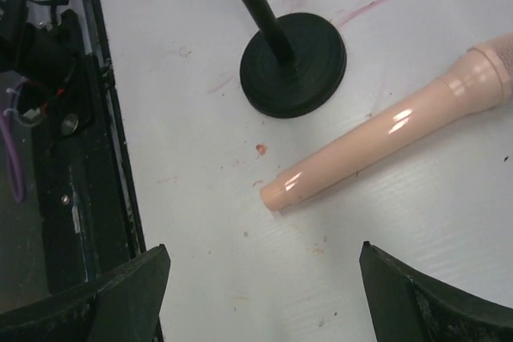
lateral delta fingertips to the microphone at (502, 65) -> 16.5 centimetres to the right
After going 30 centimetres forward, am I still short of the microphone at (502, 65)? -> nope
